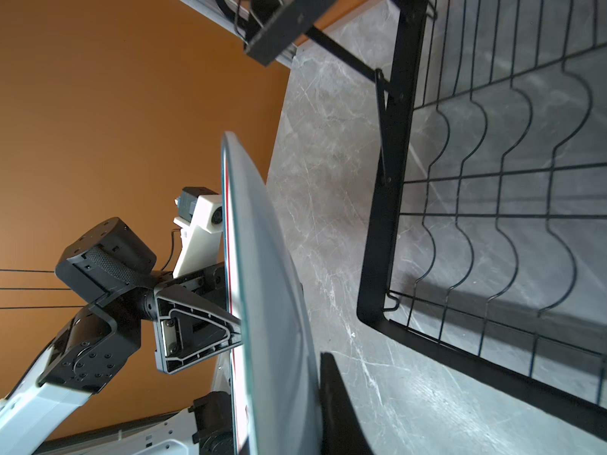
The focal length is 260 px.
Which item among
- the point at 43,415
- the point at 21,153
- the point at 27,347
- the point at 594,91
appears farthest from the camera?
the point at 27,347

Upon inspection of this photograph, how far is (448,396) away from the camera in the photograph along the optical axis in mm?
269

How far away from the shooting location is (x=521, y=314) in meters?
0.227

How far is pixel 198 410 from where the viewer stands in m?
0.450

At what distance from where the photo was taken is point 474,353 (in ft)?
0.795

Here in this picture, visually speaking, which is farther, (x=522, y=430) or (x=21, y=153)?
(x=21, y=153)

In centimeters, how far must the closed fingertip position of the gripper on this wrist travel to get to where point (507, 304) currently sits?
23.5

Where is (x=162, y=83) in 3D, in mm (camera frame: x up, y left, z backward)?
(304, 317, -569)

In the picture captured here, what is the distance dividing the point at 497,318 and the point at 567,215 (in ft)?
0.333

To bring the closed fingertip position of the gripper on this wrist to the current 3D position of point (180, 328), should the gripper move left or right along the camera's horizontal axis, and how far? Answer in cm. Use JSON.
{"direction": "left", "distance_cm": 9.9}

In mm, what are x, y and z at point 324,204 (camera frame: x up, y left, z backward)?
(41, -39, -472)

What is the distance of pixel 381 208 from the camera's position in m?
0.298

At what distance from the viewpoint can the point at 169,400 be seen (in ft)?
2.409

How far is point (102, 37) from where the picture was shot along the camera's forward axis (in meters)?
0.504

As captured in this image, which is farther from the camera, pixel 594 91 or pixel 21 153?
pixel 21 153

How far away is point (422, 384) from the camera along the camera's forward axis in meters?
0.292

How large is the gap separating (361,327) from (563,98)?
31.9 centimetres

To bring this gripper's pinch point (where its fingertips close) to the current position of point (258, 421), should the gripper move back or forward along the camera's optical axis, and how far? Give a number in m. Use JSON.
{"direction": "back", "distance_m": 0.036}

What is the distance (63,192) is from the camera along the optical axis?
1.719 ft

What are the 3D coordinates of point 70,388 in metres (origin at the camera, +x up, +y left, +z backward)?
(-0.156, 0.242, -0.272)

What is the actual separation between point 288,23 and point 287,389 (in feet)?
0.543

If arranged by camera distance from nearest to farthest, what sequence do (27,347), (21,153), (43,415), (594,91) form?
(594,91) < (43,415) < (21,153) < (27,347)

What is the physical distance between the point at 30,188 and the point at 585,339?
816mm

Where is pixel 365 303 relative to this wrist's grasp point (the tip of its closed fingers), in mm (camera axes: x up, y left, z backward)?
(-32, -70, -195)

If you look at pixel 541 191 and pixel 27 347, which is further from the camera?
pixel 27 347

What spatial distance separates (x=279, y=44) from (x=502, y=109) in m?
0.240

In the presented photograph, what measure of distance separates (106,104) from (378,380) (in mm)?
690
